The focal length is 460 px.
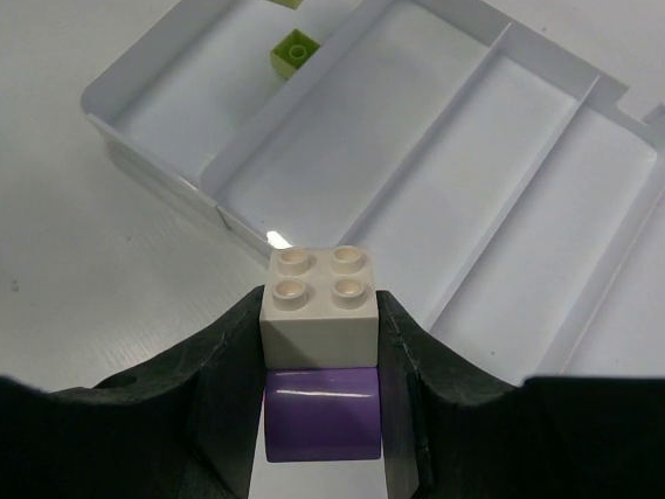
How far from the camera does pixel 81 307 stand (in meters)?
0.322

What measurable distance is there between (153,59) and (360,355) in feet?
1.079

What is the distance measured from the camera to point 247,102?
369 millimetres

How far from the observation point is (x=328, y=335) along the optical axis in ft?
0.407

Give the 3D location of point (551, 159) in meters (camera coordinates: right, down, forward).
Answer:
(0.172, -0.071, 0.357)

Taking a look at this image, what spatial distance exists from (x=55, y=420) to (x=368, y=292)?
9.9 cm

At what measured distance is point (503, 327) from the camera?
12.53 inches

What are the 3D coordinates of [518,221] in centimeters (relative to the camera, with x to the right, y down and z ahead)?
(13.9, -2.1, 34.1)

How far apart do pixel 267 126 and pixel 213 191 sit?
6.4 centimetres

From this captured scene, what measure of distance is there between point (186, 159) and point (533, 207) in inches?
10.56

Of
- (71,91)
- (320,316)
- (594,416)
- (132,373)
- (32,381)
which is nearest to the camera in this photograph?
(594,416)

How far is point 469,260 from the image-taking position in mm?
332

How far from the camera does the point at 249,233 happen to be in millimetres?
315

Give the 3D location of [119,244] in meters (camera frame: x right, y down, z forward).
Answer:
(-0.155, -0.003, 0.336)

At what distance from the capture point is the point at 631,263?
13.16 inches

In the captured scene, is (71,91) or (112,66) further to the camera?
(71,91)

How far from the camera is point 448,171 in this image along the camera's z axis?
1.158 feet

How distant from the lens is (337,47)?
0.363m

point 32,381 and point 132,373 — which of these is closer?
point 132,373

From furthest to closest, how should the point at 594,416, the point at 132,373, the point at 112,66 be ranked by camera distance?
the point at 112,66 → the point at 132,373 → the point at 594,416

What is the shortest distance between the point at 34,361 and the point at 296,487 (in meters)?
0.195

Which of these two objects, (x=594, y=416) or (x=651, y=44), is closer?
(x=594, y=416)
